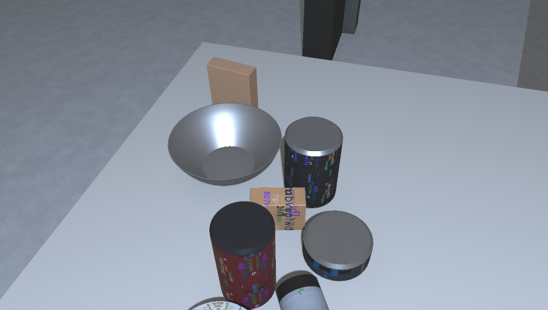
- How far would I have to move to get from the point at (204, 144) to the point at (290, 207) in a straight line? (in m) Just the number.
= 0.199
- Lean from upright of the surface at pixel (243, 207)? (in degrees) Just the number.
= 90
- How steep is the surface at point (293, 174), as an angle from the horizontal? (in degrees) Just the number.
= 90
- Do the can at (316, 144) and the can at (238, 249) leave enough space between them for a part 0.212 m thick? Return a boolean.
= False
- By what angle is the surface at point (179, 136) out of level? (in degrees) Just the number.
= 58
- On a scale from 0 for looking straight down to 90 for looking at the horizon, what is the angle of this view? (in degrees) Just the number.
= 45
